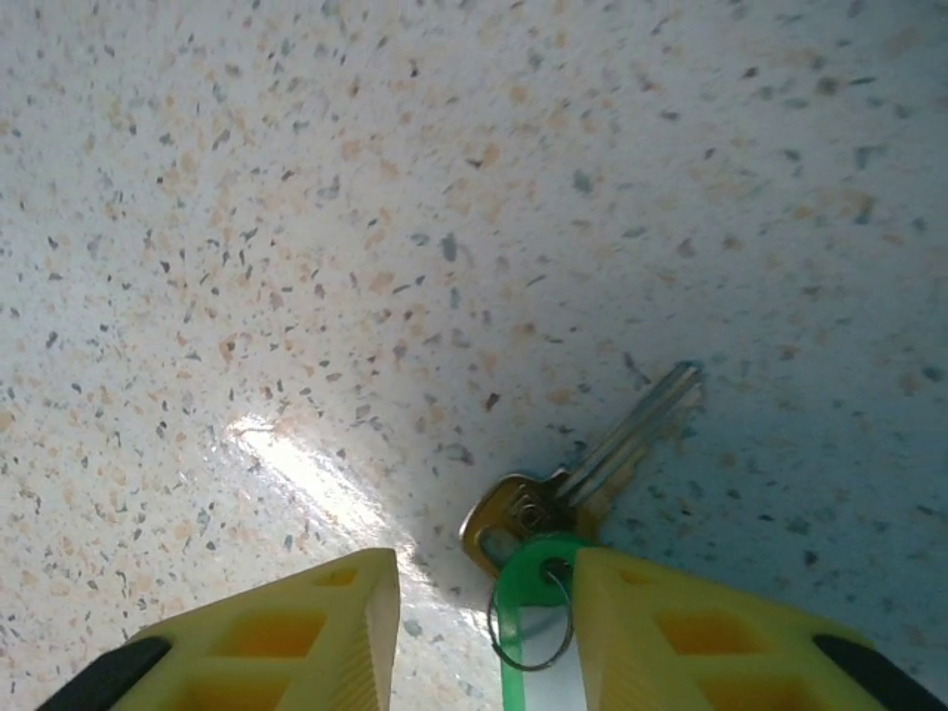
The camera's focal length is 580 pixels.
<question>Need the vertical delta between the gripper's pointing axis and the small green key tag at (531, 599) in end-effector coordinates.</question>
<answer>0.5 inches down</answer>
<question>What is the projected distance from the fingertips to the small green key tag at (531, 599) along the approach direction?</question>
<answer>0.3 inches</answer>
